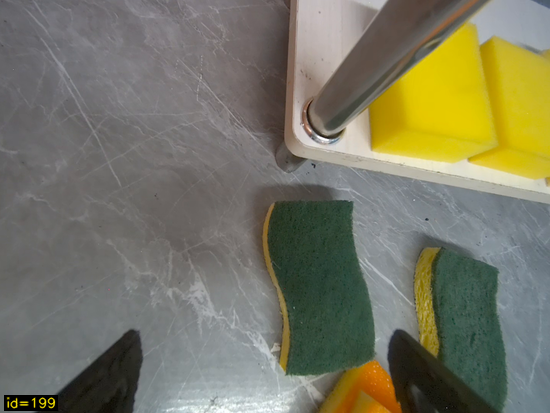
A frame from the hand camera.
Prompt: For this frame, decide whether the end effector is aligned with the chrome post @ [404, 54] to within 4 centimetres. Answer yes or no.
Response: No.

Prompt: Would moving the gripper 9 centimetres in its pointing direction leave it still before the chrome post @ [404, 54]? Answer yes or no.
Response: No.

